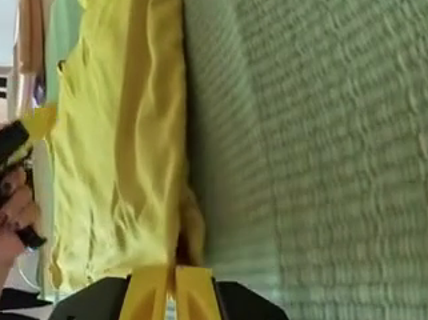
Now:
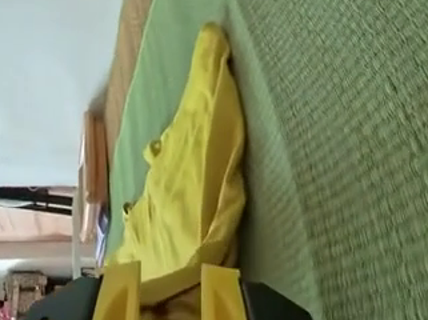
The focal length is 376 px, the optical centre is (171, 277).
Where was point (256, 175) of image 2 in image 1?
out of view
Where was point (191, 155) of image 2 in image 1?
out of view
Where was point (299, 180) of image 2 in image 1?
out of view
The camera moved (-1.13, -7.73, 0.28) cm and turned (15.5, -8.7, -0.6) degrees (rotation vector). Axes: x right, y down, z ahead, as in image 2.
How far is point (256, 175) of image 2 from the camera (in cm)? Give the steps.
Match in image 1: out of view, so can't triangulate
Estimated depth ≈ 25.4 cm
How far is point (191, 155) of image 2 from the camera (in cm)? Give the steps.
Match in image 1: out of view, so can't triangulate
Estimated depth ≈ 36.3 cm
